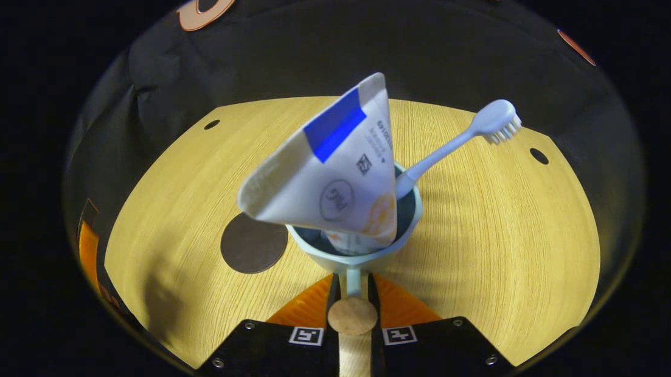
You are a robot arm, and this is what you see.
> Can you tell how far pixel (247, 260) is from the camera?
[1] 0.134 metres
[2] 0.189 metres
2
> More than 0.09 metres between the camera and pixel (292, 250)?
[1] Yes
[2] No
1
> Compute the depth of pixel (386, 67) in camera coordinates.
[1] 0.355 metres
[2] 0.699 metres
1
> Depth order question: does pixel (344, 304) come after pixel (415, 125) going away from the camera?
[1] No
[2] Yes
1
